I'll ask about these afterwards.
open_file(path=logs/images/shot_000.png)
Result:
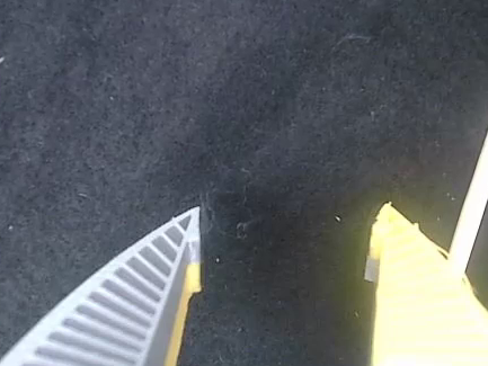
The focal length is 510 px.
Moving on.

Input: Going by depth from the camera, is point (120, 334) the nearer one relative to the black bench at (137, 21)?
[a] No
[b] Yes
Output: b
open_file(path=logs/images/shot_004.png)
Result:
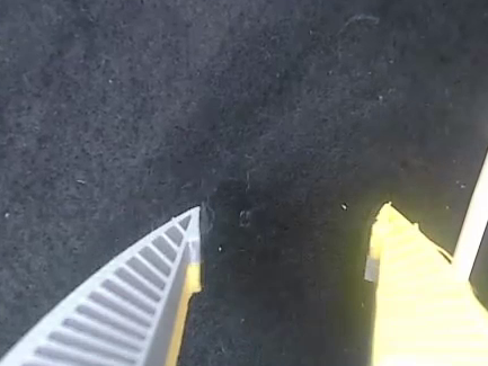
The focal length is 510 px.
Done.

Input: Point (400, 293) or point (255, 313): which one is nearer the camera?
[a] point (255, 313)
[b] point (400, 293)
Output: b
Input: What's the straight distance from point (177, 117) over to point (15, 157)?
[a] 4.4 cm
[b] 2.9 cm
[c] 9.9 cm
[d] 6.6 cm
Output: a
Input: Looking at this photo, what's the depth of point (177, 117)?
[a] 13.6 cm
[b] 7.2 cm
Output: a
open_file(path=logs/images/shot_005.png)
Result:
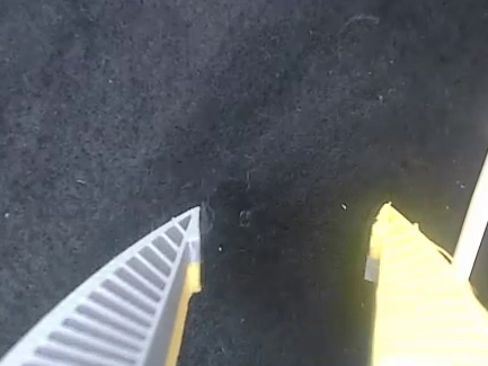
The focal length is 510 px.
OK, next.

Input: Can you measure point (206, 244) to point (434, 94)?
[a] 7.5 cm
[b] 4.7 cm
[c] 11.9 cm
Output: a
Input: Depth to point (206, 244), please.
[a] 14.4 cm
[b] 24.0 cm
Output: a
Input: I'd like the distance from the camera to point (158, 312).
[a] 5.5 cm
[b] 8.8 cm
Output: b
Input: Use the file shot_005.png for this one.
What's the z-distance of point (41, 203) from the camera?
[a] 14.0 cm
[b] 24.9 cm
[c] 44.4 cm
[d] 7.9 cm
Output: a
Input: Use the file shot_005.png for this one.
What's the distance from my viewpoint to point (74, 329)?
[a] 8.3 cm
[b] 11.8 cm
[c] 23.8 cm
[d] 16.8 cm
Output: a
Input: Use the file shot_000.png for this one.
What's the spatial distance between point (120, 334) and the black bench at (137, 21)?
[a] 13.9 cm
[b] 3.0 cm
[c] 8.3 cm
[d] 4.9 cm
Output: c
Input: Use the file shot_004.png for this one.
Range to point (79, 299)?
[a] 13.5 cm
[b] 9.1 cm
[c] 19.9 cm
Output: b
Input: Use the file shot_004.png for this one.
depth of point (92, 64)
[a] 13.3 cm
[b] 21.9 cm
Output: a
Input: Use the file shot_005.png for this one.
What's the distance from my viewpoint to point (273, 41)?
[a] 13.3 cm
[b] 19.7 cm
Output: a
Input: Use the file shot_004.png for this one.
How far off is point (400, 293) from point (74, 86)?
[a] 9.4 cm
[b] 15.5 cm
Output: a
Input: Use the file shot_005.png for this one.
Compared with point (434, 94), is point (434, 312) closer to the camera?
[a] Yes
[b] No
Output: a
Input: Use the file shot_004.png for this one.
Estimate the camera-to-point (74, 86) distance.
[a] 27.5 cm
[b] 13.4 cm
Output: b
